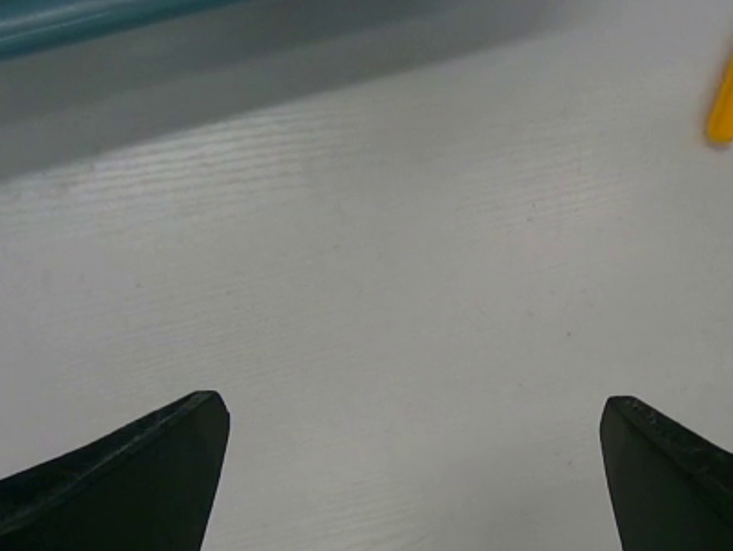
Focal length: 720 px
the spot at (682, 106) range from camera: 39.7 centimeters
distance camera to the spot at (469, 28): 38.9 centimeters
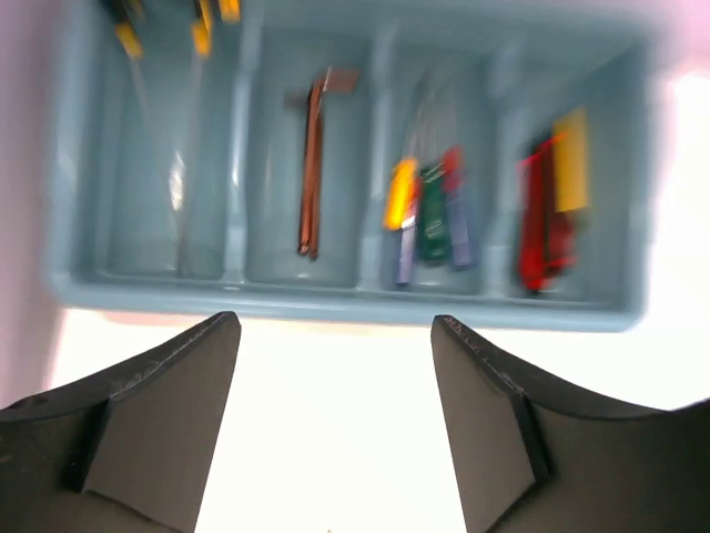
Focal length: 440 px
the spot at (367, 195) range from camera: 44.8 centimeters
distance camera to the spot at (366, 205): 43.4 centimeters
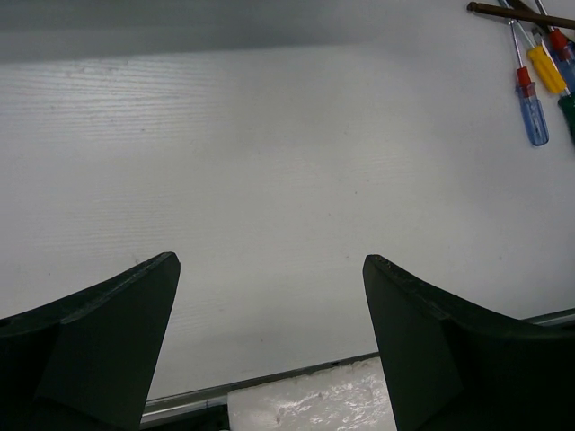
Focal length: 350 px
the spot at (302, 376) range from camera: 39.5 centimeters
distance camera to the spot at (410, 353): 9.9 centimeters
